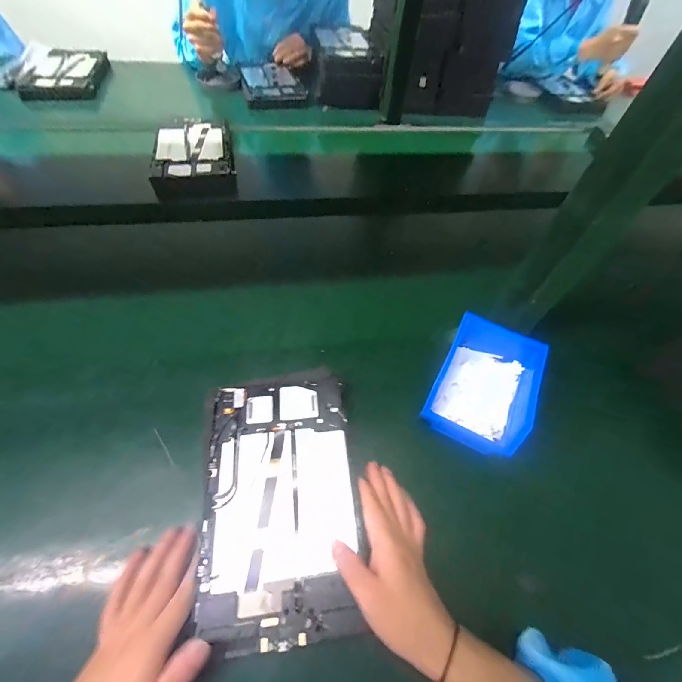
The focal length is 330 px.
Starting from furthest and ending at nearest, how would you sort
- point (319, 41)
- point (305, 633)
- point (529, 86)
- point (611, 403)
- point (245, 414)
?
point (529, 86) → point (319, 41) → point (611, 403) → point (245, 414) → point (305, 633)

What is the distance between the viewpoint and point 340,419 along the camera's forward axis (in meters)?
0.380

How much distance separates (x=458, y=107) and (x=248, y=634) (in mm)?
1159

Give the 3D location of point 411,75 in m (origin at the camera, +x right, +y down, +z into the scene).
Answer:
(0.175, -0.664, 0.817)

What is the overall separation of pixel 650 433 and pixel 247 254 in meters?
0.787

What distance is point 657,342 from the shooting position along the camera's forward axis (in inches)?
17.85

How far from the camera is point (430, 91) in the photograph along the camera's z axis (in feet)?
2.826

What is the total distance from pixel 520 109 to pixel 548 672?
1.286m

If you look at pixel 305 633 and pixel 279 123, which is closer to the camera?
pixel 305 633

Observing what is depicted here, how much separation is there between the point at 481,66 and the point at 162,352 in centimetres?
102.1

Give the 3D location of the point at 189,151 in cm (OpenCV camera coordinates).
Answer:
(-31.7, -39.6, 69.2)

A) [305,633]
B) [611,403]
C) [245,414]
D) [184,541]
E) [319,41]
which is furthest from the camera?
[319,41]

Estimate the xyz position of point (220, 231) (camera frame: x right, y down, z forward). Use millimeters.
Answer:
(-261, -238, 721)

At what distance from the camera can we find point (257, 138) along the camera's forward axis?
1.061 metres

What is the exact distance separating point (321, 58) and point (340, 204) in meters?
0.435

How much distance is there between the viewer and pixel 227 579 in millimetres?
300

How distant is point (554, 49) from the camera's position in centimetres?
96.3

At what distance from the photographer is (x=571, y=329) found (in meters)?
0.559

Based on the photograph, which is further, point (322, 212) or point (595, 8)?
point (595, 8)

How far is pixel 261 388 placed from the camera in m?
0.405

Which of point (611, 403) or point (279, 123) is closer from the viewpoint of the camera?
point (611, 403)

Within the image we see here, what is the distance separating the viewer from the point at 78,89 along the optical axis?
81.2 cm

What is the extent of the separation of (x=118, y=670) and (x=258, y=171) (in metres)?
1.171
